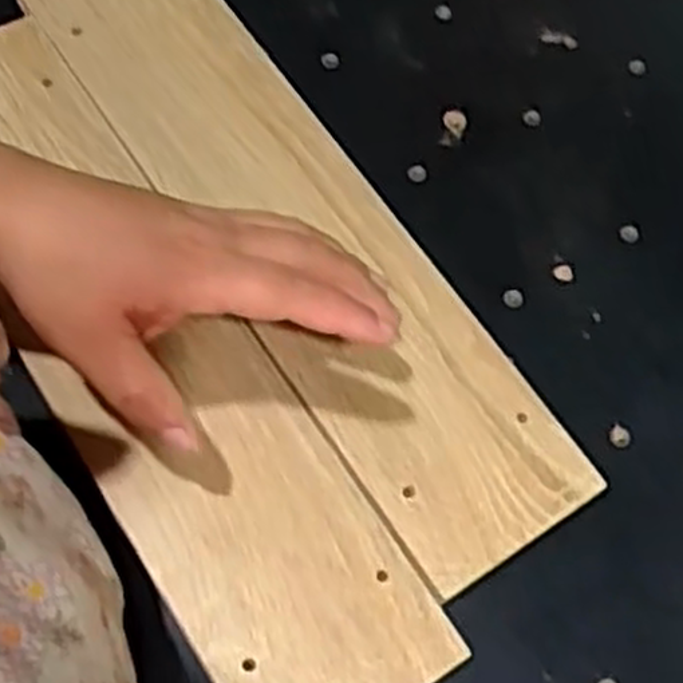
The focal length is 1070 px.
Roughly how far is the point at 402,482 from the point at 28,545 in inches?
7.30

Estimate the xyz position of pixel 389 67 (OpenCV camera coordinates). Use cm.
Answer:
(2.6, -15.2, 58.7)

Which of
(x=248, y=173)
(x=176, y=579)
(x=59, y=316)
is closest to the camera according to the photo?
(x=59, y=316)

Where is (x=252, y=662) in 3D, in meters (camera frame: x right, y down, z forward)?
(-0.035, 0.125, 0.418)

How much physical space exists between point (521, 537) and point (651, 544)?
6.2 cm

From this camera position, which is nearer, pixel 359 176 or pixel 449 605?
pixel 449 605

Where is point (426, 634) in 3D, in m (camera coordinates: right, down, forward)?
(0.034, 0.118, 0.433)

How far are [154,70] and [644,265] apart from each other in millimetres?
271

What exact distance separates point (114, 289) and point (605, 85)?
0.342 metres

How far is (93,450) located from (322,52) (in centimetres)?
25.7

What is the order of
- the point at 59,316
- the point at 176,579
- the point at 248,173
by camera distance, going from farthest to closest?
the point at 248,173, the point at 176,579, the point at 59,316

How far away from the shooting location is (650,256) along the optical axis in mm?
544

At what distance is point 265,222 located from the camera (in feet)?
1.366

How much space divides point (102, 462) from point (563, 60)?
0.345 metres

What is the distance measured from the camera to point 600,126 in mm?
582

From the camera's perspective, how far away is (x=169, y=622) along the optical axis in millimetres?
428

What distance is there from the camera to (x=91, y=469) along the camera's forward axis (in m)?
0.448

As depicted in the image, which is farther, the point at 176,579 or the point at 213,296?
the point at 176,579

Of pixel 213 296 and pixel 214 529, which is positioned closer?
pixel 213 296

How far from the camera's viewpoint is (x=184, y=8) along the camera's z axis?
570mm

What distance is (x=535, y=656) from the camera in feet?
1.443

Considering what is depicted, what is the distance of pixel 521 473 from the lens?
1.530ft

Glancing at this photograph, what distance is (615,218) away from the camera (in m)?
0.551
